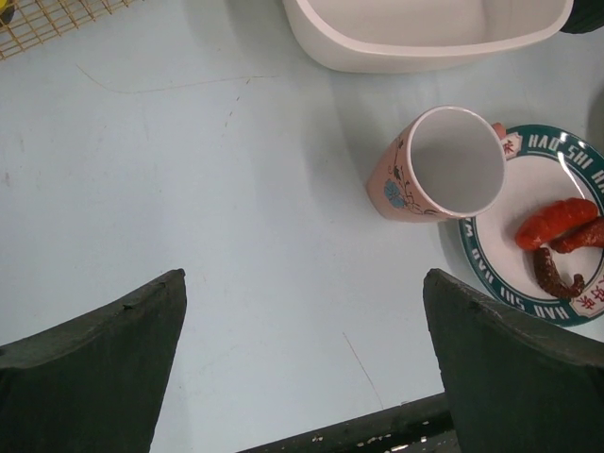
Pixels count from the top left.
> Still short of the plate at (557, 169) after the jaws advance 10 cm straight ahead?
yes
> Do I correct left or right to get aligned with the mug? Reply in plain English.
That's right.
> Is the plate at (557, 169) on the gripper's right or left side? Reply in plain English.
The answer is right.
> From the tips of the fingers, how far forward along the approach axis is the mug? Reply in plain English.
18.4 cm along the approach axis.
